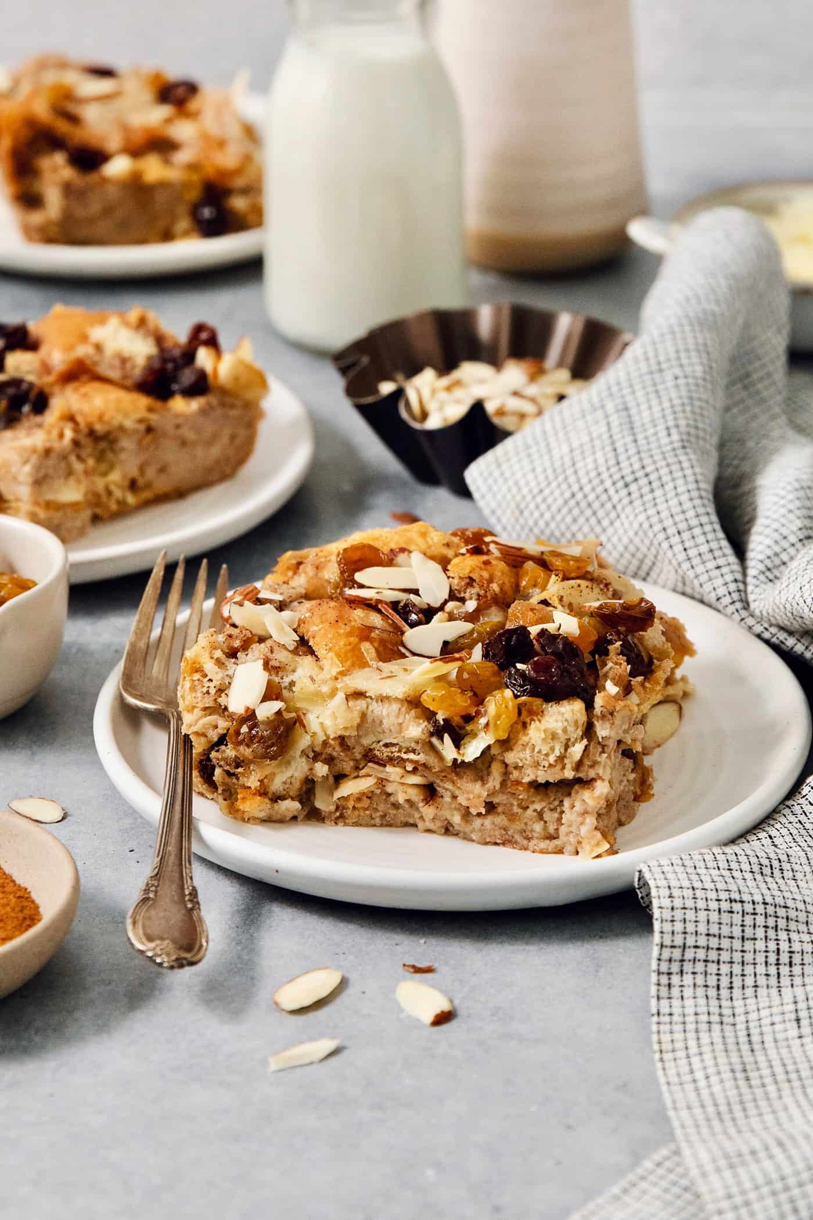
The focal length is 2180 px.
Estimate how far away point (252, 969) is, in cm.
45.9
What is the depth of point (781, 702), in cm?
53.2
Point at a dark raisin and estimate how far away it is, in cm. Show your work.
Position in the image: (552, 673)
Endpoints: (506, 673), (589, 673)
Size in pixels = 589 - 506 = 83 px
True size ≈ 1.8 cm
Distance from the camera = focal length × true size / size in pixels = 2180 × 1.8 / 83 = 47.3 cm
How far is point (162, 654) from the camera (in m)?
0.537
